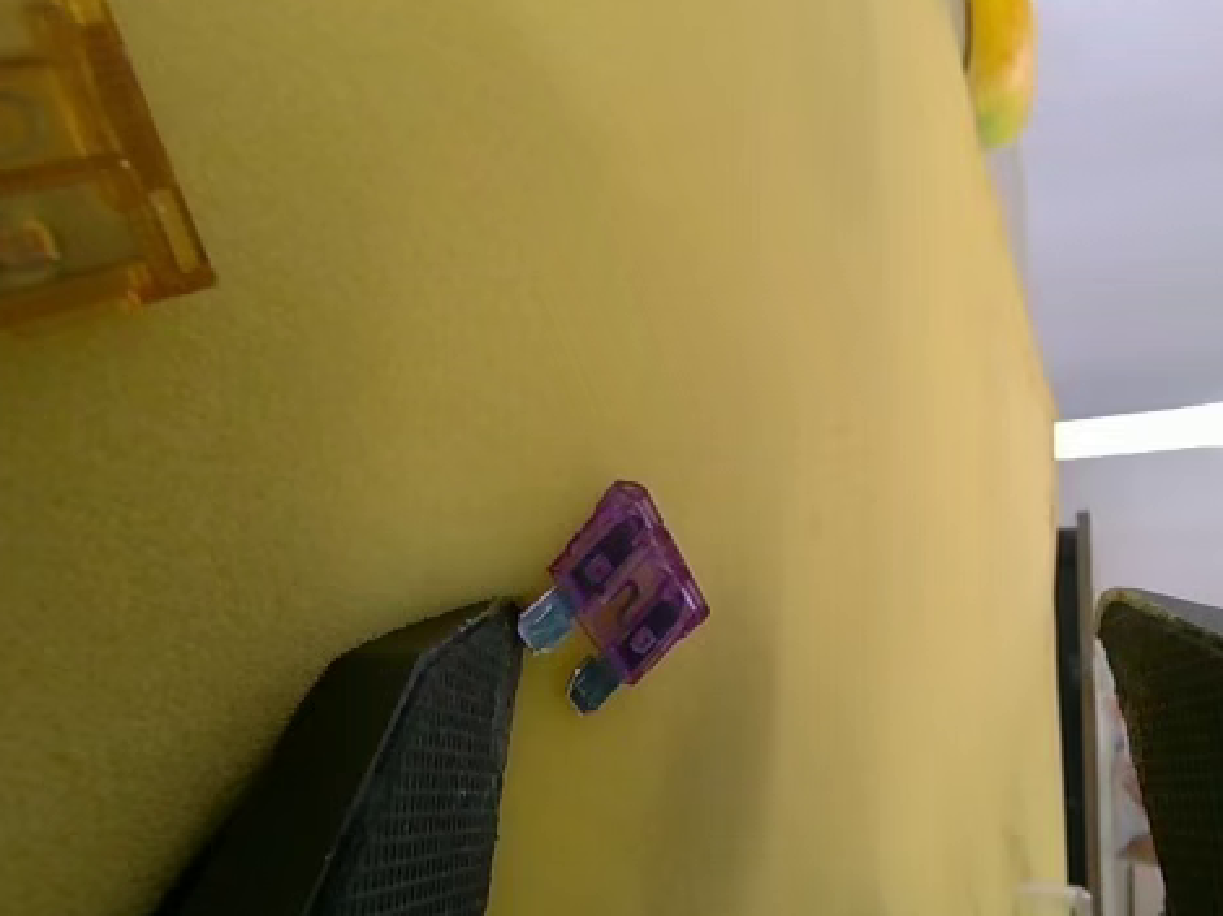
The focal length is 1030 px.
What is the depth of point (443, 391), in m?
0.089
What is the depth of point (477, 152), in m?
0.095
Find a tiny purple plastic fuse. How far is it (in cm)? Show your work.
Pixel: (631, 597)
Opposite edges: (565, 550), (664, 657)
Apparent span = √((664 - 565)² + (657 - 550)²) = 146 px
True span ≈ 1.6 cm
Distance from the camera = focal length × true span / apparent span = 1030 × 1.6 / 146 = 11.3 cm
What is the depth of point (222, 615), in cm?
6.7
